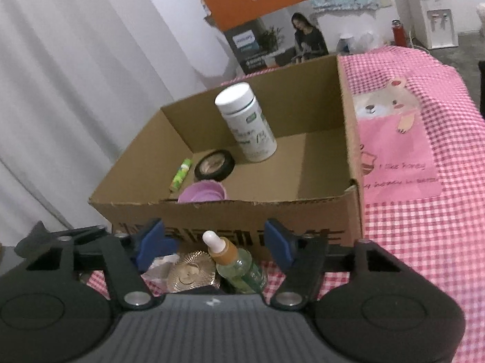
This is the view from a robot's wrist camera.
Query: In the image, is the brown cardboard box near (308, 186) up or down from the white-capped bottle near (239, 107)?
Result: Down.
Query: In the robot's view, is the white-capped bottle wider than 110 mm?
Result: No.
